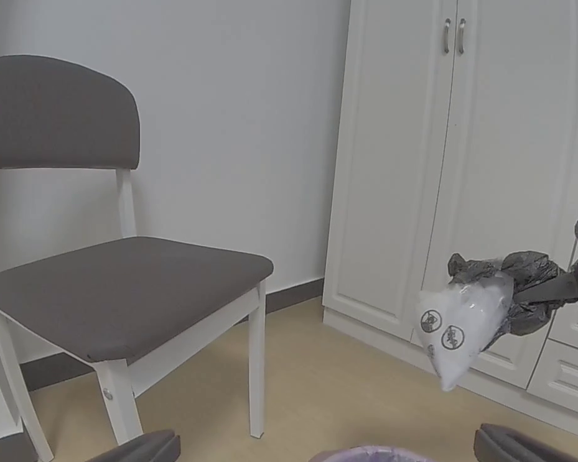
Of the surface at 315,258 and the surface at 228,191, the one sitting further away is the surface at 315,258.
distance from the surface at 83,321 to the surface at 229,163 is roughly eighty-four centimetres
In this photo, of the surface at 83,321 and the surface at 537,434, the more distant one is the surface at 537,434.
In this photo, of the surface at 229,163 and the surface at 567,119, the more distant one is the surface at 229,163.
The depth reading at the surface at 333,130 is one hundred forty centimetres.
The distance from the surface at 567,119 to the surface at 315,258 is one hundred twelve centimetres.
